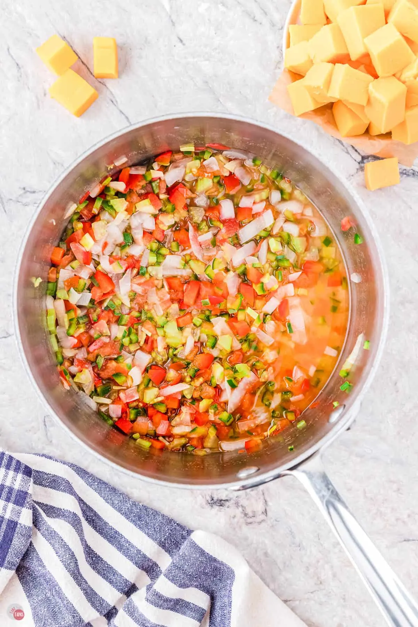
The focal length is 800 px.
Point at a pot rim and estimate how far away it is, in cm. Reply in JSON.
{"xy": [345, 416], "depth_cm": 44.4}
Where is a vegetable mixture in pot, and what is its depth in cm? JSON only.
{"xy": [196, 302], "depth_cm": 47.2}
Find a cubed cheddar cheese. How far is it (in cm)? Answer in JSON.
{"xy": [386, 103], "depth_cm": 42.9}
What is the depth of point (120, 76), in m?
0.470
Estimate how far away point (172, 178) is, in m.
0.473
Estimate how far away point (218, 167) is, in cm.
47.5
